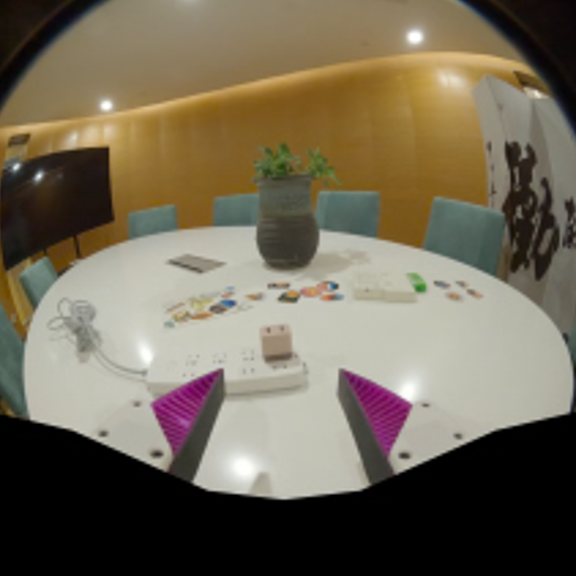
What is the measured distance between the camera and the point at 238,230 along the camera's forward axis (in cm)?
143.6

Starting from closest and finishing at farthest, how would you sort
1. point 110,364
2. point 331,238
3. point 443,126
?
point 110,364 → point 331,238 → point 443,126

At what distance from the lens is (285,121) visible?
98.03 inches

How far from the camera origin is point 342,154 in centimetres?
240.8

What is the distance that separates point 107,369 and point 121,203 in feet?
10.689

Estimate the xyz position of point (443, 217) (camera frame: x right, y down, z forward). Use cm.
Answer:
(86.9, -38.9, 108.0)

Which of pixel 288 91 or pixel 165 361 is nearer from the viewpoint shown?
pixel 165 361

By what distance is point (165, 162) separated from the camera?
270.1 centimetres

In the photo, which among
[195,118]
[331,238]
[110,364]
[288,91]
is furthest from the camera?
[195,118]

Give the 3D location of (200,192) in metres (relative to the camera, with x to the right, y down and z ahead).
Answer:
(-1.215, -1.329, 2.990)

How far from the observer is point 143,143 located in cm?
244.1

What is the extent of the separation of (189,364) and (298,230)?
1.581ft

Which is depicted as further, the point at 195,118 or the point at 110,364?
the point at 195,118

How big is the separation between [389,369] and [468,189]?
8.015 ft

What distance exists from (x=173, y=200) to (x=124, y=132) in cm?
140.9

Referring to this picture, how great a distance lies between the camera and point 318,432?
0.779 feet

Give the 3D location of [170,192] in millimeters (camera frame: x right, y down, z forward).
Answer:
(-1654, -1343, 2889)

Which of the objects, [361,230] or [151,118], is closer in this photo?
[361,230]

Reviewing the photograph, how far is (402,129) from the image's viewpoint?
74.97 inches

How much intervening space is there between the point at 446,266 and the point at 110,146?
3833mm

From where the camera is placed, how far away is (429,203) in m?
2.081

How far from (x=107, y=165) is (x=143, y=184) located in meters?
0.687

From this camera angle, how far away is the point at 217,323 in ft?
1.538
